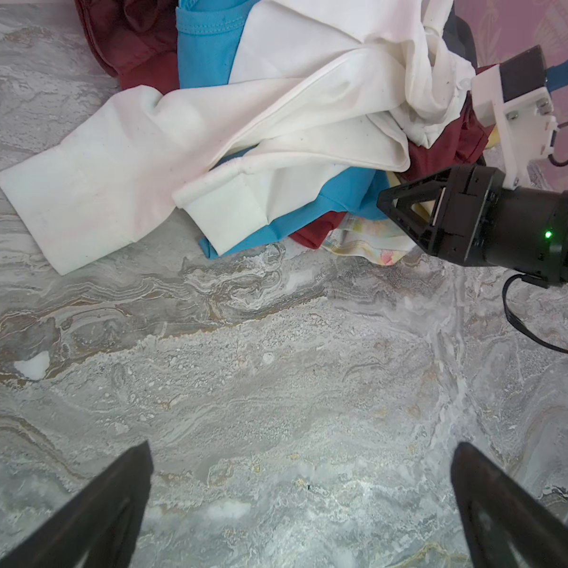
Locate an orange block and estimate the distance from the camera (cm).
This photo doesn't show any orange block.
